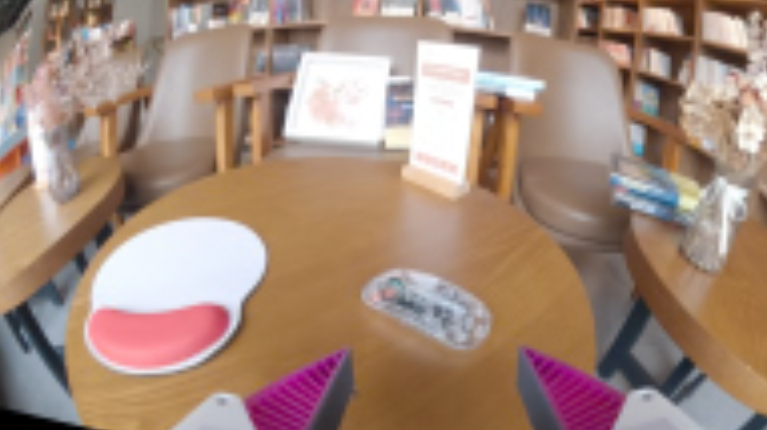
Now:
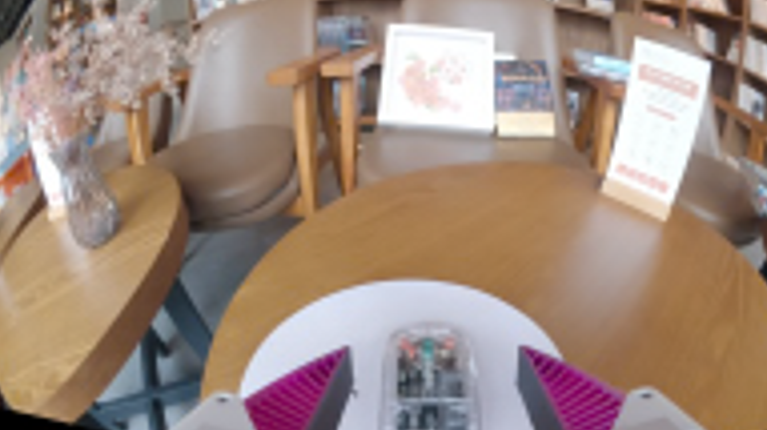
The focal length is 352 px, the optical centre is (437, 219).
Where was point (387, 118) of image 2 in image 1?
[293, 133]
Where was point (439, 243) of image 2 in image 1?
[243, 202]
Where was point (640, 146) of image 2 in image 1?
[430, 134]
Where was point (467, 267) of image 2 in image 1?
[249, 214]
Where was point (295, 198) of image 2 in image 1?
hidden
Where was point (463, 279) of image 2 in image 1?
[241, 220]
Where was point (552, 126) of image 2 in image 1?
hidden
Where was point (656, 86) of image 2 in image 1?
[436, 78]
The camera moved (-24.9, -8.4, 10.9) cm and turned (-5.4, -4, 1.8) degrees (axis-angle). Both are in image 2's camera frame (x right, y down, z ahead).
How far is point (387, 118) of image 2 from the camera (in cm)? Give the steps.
In image 1: (293, 133)
Lens distortion: too large to triangulate
Estimated depth ≈ 87.2 cm
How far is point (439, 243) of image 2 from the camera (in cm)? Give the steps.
In image 1: (243, 202)
Lens distortion: too large to triangulate
Estimated depth ≈ 35.5 cm
